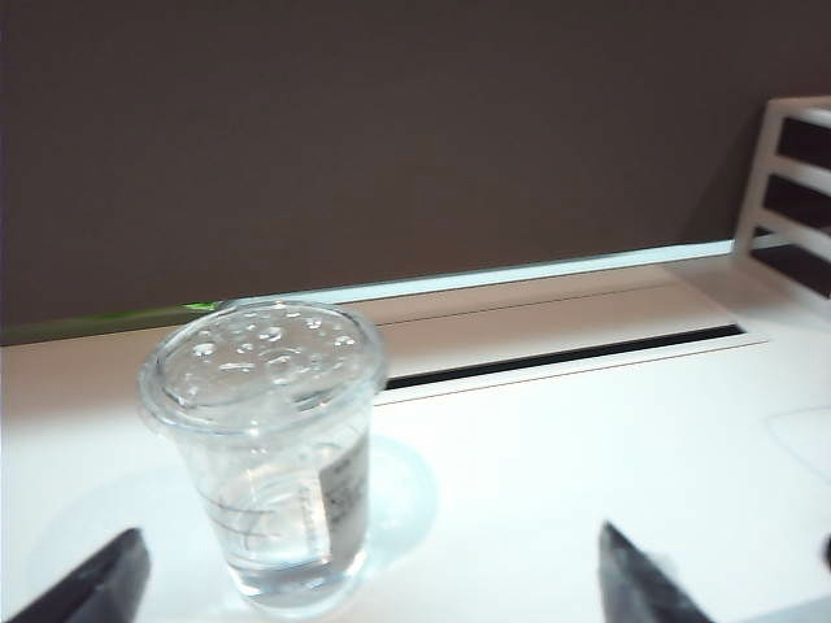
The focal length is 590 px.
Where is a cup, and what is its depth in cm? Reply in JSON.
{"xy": [261, 390], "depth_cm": 23.1}
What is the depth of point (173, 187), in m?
0.452
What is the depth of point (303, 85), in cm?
43.6
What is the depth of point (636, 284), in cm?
57.2
